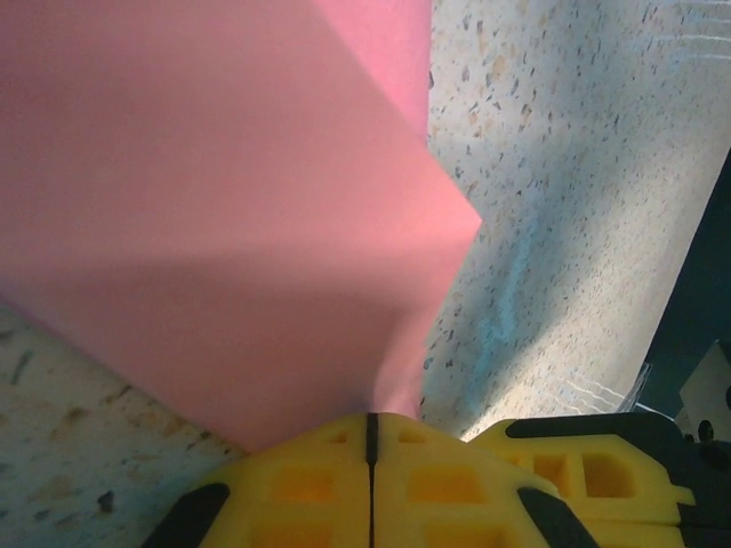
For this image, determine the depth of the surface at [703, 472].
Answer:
approx. 93 mm
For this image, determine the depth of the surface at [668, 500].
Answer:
approx. 90 mm
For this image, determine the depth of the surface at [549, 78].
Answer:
approx. 105 mm
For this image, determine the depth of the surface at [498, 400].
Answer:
approx. 160 mm
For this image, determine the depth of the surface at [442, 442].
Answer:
approx. 76 mm
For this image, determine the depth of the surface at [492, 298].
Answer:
approx. 125 mm
